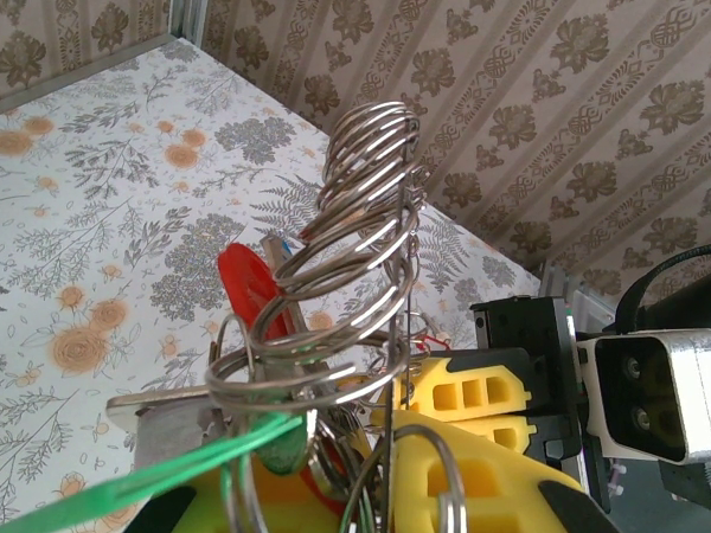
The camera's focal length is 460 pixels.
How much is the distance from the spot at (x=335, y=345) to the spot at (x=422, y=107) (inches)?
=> 27.0 inches
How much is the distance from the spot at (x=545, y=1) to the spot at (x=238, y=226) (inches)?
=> 18.4 inches
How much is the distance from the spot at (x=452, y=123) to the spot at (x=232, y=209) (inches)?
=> 14.0 inches
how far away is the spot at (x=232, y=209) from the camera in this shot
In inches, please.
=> 23.0 inches
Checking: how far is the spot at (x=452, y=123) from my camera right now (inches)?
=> 27.7 inches
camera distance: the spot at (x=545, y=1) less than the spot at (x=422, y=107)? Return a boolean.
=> true
